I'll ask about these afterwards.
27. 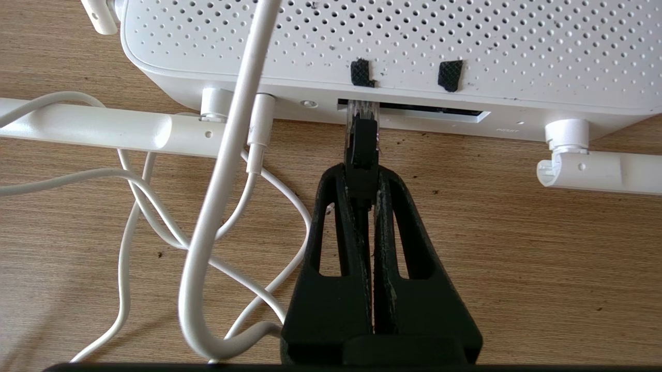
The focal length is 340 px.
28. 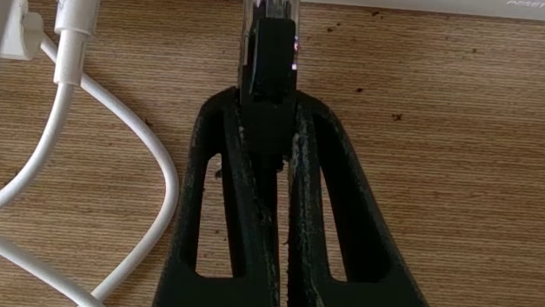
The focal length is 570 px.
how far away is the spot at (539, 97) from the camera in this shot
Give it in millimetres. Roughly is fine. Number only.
152
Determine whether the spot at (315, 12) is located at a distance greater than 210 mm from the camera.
No.
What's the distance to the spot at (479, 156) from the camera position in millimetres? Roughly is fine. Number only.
150
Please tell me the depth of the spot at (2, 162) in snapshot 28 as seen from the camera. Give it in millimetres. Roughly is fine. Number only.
140
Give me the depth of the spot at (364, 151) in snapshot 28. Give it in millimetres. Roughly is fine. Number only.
147
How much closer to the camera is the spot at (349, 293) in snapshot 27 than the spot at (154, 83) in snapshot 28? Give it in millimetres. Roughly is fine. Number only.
68
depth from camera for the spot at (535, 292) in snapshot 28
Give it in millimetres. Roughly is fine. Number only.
146
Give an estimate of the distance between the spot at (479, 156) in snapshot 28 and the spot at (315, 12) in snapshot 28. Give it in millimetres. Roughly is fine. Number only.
56
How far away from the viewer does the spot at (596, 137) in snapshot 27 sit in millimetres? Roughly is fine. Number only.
149
